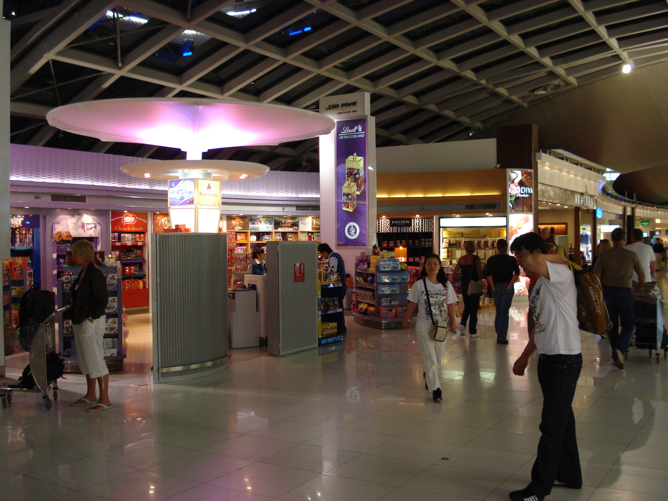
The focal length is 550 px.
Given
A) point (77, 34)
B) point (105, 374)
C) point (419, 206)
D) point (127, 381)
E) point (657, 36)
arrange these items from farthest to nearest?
point (657, 36) → point (419, 206) → point (77, 34) → point (127, 381) → point (105, 374)

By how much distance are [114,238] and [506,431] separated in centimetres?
1076

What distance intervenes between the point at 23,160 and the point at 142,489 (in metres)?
9.78

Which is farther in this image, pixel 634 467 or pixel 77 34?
pixel 77 34

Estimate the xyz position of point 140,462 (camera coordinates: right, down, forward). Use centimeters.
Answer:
(-135, 149, 388)

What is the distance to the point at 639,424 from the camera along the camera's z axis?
4.51 metres

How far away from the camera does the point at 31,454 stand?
161 inches

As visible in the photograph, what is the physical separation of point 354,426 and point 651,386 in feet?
11.0

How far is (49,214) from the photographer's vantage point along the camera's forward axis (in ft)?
38.3

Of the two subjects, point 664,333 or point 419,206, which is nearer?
point 664,333

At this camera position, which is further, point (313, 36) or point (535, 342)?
point (313, 36)

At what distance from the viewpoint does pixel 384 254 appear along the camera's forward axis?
1038 centimetres

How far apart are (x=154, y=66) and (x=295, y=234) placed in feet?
19.9

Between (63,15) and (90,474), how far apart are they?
1104 cm

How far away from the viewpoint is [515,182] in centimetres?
1491

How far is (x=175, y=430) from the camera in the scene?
15.1ft

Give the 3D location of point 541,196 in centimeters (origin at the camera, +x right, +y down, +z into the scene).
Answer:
(646, -167, 1719)

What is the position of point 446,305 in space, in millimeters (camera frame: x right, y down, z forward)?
(1138, 553, 5566)

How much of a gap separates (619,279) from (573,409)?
7.50ft

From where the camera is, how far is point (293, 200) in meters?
15.9

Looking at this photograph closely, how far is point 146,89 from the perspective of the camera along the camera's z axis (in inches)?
667

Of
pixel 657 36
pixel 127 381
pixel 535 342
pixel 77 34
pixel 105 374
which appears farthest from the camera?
pixel 657 36

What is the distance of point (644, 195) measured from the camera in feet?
148
